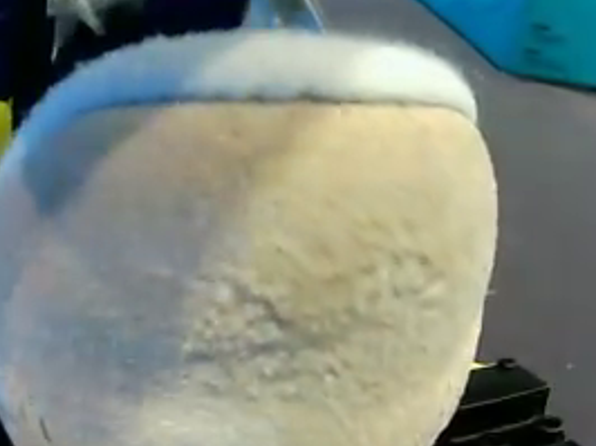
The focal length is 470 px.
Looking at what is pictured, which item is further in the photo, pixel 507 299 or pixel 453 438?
pixel 507 299

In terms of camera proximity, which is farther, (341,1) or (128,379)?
(341,1)

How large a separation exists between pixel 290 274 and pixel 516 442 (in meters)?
0.056

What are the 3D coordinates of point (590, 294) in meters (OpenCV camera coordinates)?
(0.135, 0.036, 0.185)

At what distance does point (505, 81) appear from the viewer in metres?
0.344

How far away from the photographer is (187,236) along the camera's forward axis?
0.046 m

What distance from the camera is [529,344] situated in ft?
0.532

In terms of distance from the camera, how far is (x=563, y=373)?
15.4cm

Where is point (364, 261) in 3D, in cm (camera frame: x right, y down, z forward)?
(0.7, 0.4, 5.1)

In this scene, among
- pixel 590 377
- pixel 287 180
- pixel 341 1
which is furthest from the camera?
pixel 341 1

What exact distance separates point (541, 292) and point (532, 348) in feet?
0.103

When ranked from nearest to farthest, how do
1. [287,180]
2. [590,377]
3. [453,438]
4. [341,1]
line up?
1. [287,180]
2. [453,438]
3. [590,377]
4. [341,1]

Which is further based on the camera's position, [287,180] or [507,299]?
[507,299]

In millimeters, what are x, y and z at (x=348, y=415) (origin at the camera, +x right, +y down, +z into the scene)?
(7, 24, 56)

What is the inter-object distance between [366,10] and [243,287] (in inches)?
17.06

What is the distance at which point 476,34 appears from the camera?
0.385m

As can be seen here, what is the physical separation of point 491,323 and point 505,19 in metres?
0.285

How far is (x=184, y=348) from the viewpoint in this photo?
4.8 cm

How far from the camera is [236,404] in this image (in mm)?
51

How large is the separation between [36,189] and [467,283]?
0.053 meters

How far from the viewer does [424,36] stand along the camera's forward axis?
0.389 meters

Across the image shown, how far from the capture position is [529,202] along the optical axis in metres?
0.228

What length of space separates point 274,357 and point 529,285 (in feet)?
0.556
